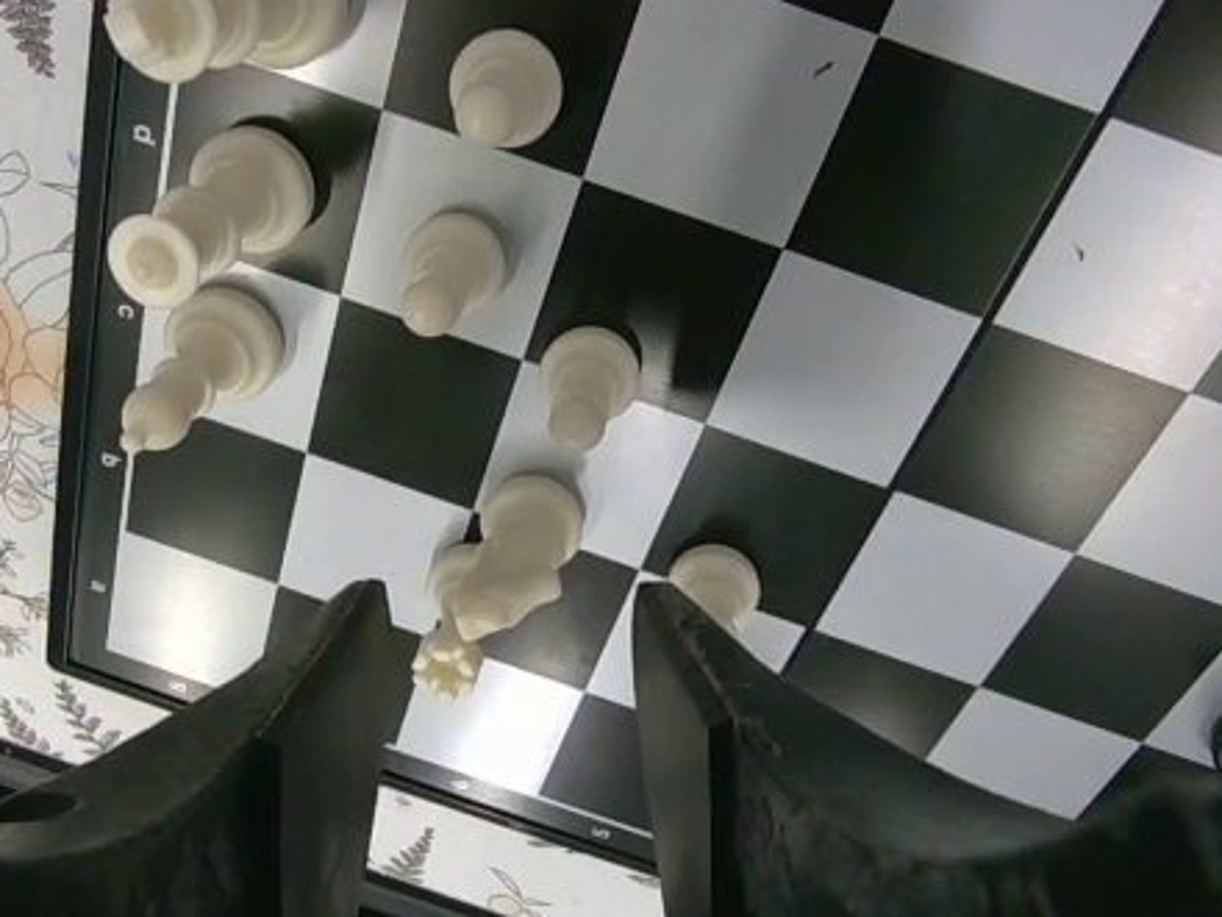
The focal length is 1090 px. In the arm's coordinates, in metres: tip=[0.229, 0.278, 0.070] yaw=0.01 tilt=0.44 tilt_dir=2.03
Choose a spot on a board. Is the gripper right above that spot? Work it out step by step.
Board: at (965, 162)
Where the gripper would land: (556, 475)
Gap right in the picture ~ 0.058 m
Gap up in the picture ~ 0.054 m
Picture right, in the arm's axes = (cos(yaw), sin(yaw)) = (cos(0.01), sin(0.01)) = (1.000, 0.010)
Picture up, in the arm's axes = (-sin(yaw), cos(yaw)) = (-0.010, 1.000)
Move = gap right * picture right + gap up * picture up = 0.058 * (1.000, 0.010) + 0.054 * (-0.010, 1.000) = (0.057, 0.055) m
New position = tip + move = (0.229, 0.278) + (0.057, 0.055) = (0.286, 0.333) m
Length of the move = sqrt(0.057**2 + 0.055**2) = 0.079 m
Lined up (within 0.02 m)? 0.079 >= 0.02, so no
